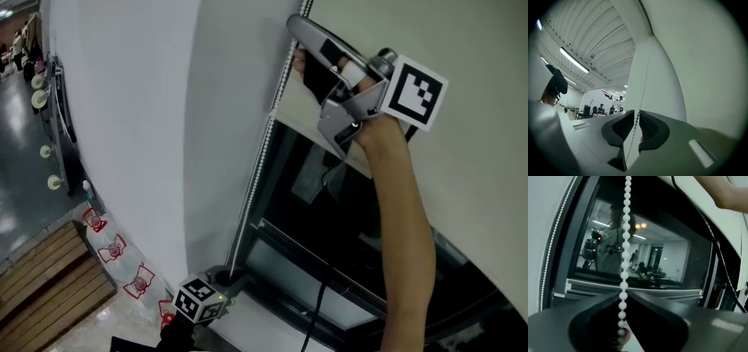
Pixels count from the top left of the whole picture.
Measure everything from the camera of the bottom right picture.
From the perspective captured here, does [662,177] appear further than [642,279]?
No

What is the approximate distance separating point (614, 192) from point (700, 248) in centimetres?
56.0

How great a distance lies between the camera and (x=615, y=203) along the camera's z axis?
268mm

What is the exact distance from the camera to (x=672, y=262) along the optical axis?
450 mm

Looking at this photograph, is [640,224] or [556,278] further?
[640,224]

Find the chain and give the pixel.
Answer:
[627, 209]

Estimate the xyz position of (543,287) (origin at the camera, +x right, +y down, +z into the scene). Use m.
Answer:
(-0.234, 0.073, 0.187)

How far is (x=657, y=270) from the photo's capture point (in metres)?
0.411

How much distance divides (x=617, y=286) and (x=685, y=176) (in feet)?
1.692

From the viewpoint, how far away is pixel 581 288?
10.03 inches

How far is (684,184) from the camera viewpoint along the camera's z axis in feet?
0.971

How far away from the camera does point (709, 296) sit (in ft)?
2.062

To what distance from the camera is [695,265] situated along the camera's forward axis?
0.549 m

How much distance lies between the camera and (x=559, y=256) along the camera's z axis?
20.6cm

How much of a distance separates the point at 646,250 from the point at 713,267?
0.525m

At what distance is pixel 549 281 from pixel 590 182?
0.985 feet

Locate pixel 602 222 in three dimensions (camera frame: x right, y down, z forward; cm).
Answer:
(-10.6, -12.3, 26.3)

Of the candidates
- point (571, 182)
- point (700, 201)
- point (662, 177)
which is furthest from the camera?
point (700, 201)
